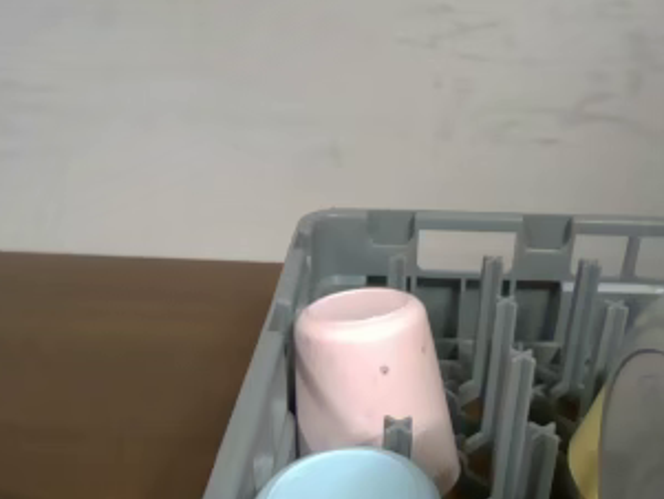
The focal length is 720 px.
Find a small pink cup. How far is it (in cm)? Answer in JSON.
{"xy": [367, 361], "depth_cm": 29.1}
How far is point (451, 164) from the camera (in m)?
0.576
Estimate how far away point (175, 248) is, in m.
0.634
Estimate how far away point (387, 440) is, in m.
0.272
